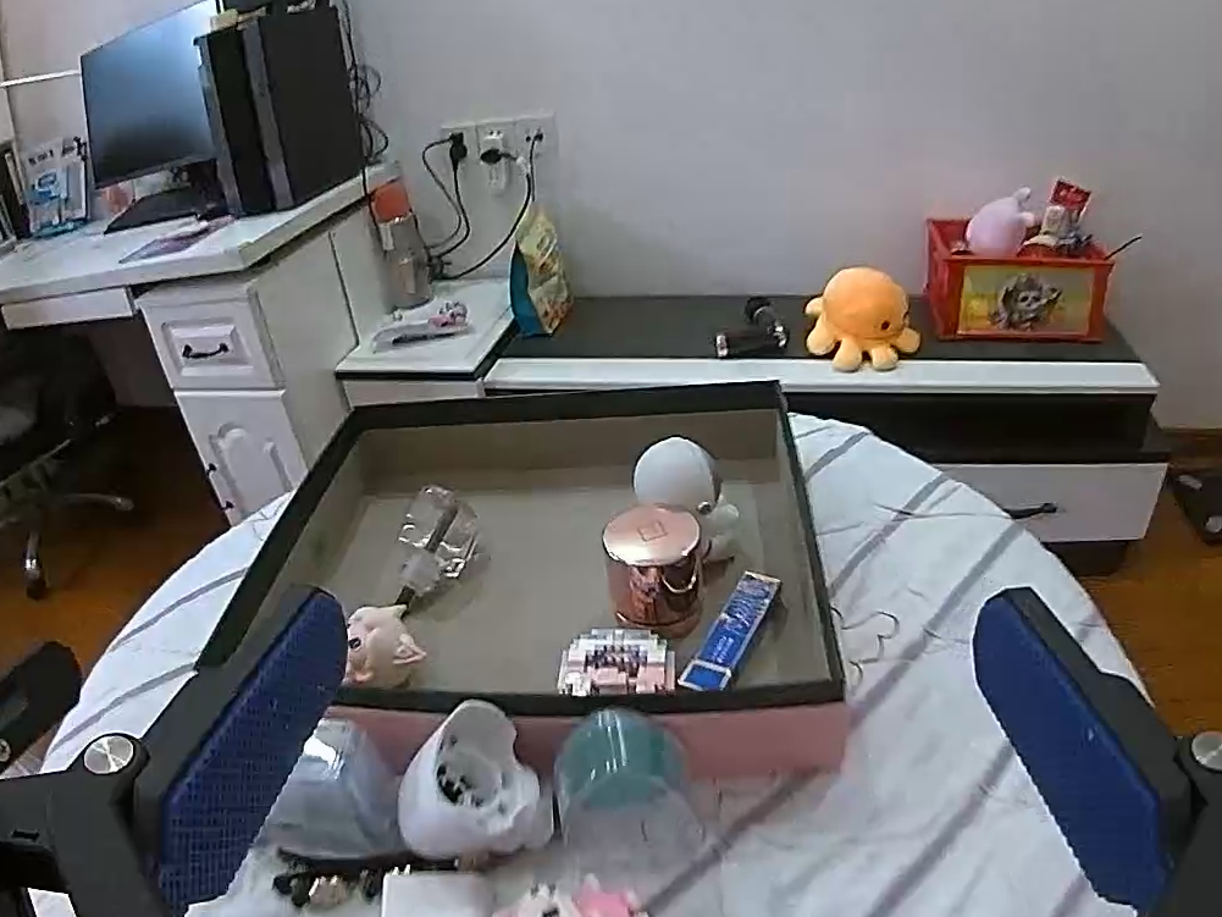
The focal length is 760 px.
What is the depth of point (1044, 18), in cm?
116.2
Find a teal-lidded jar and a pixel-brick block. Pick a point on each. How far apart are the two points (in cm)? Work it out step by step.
Teal-lidded jar: pixel (624, 767), depth: about 22.9 cm
Pixel-brick block: pixel (615, 663), depth: about 31.3 cm
Difference in the image plane: about 0.9 cm
Depth difference = 31.3 - 22.9 = 8.4 cm
Distance = sqrt(difference in the image plane^2 + depth difference^2) = sqrt(0.9^2 + 8.4^2) = 8.4 cm
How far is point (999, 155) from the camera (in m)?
1.306
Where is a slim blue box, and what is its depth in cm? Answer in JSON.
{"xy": [731, 645], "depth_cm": 32.5}
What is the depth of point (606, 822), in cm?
26.6
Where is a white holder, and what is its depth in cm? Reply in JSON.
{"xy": [469, 779], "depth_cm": 24.6}
